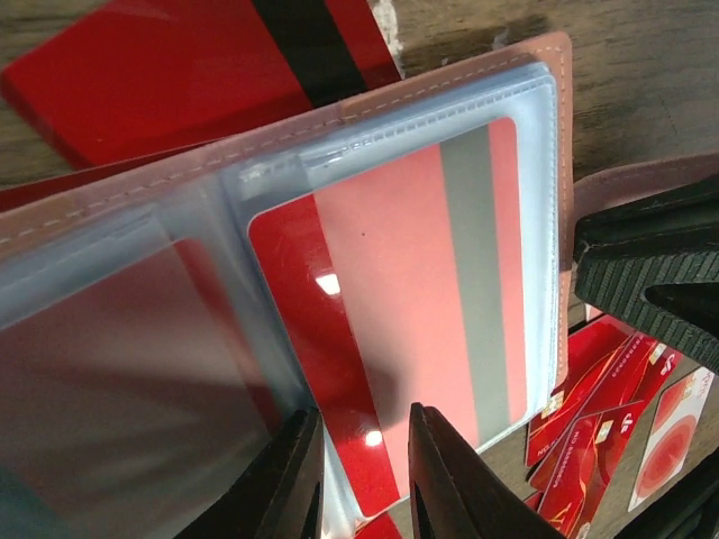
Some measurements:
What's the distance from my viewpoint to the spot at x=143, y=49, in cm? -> That's 6.2 centimetres.
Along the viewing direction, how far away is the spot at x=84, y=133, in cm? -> That's 6.2 centimetres.
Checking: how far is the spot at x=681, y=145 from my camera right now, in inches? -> Looks like 5.6 inches.
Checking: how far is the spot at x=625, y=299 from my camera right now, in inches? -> 4.3 inches, roughly.
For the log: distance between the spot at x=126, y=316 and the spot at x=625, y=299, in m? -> About 0.109 metres, straight-line.
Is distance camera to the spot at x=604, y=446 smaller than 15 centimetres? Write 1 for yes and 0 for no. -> 0
